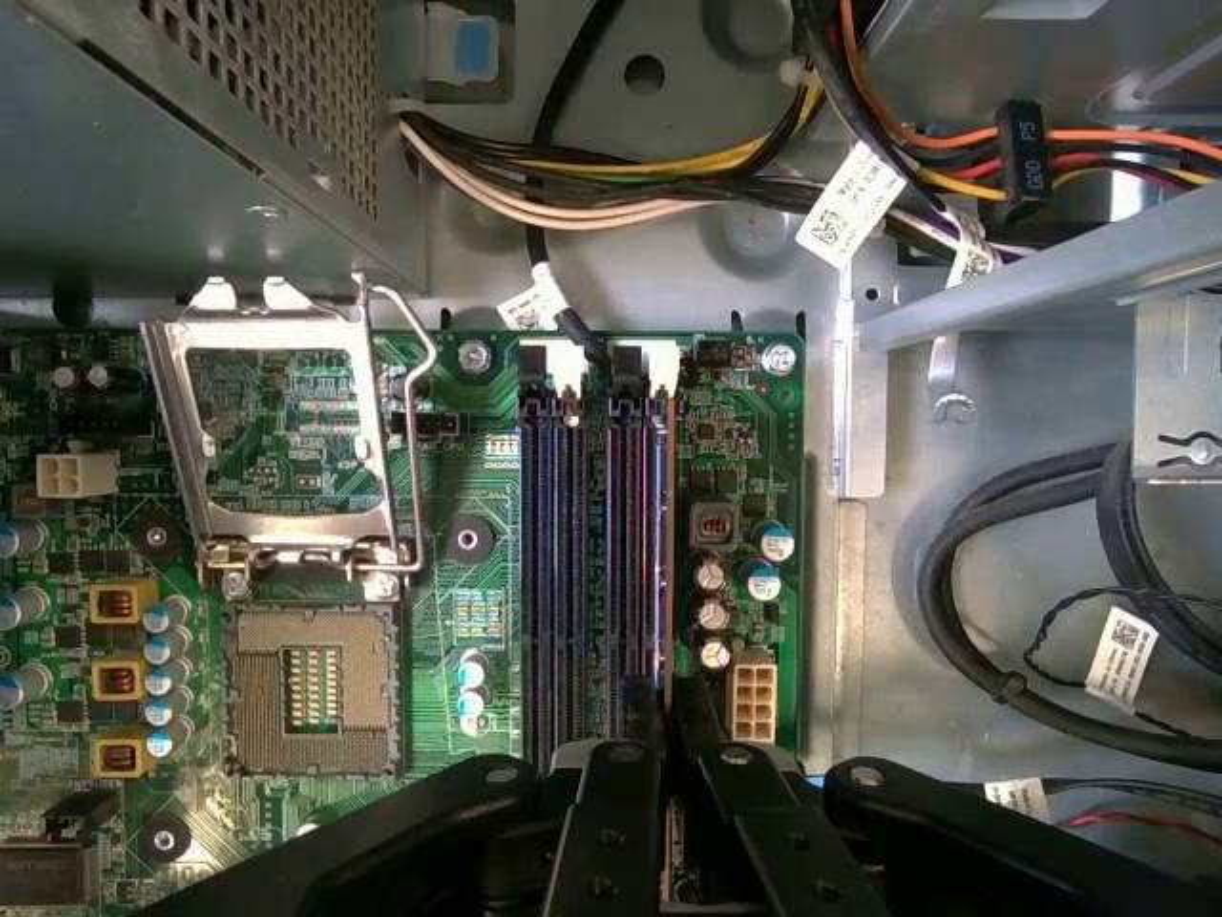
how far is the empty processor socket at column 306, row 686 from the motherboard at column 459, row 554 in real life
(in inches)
Approx. 2.0 inches.
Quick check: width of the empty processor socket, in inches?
Approx. 1.5 inches.
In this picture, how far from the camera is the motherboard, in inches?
Approx. 7.1 inches.
